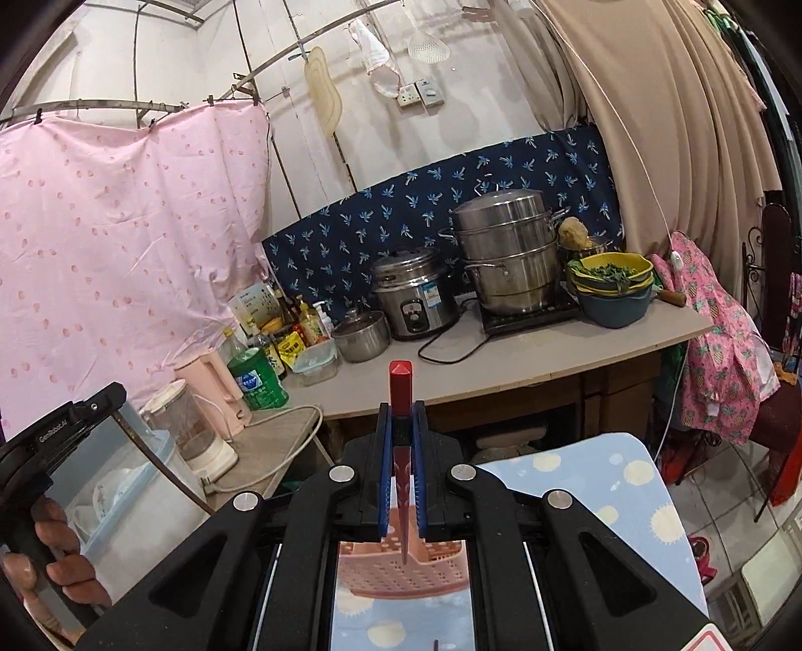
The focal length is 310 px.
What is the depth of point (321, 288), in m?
1.311
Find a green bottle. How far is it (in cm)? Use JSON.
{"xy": [254, 376], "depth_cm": 81.0}
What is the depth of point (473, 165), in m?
0.960
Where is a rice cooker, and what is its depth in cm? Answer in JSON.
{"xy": [410, 281], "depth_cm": 92.0}
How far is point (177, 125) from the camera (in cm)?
72.0
